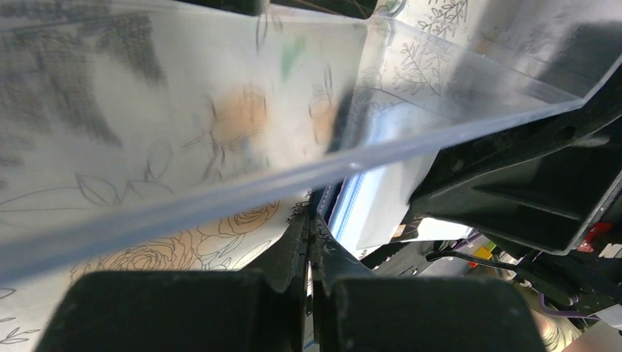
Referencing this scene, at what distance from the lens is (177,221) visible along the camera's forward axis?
104 mm

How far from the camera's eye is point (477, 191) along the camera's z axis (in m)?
0.166

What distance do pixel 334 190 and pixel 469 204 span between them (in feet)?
0.269

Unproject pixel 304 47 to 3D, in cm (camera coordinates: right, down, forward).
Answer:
(-0.2, -4.0, 9.4)

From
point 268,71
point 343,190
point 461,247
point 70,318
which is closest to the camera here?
point 70,318

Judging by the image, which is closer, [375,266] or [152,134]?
[152,134]

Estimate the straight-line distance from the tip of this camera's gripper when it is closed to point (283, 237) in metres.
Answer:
0.041

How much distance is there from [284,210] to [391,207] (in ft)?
0.224

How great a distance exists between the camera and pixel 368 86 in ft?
0.402

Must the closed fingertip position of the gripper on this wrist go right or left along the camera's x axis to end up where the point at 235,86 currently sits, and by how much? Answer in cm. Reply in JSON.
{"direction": "left", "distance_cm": 1.9}

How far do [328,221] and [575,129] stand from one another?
0.377 ft

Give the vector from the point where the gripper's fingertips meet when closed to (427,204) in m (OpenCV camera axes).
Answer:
(0.067, -0.004, 0.028)

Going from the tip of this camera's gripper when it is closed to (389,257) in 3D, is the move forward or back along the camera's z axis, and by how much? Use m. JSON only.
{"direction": "forward", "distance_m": 0.138}

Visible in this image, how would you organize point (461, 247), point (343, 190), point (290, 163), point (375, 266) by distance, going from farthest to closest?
point (461, 247)
point (375, 266)
point (343, 190)
point (290, 163)

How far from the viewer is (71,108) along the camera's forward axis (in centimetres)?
6.6

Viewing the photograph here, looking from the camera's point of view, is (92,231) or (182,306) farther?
(92,231)

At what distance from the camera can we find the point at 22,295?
0.085 meters

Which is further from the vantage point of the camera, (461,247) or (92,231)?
(461,247)

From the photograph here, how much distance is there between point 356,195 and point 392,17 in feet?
0.249

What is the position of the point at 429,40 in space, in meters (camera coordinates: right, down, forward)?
(0.049, -0.058, 0.130)

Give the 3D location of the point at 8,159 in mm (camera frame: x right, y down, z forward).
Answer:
(-63, -4, 65)

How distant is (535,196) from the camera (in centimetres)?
15.7

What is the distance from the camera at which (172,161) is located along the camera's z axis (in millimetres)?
89

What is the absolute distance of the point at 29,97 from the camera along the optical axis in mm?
61

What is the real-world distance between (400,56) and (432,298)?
0.112m

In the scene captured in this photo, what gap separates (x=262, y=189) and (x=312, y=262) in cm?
4.1

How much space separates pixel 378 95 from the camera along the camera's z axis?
0.128 meters
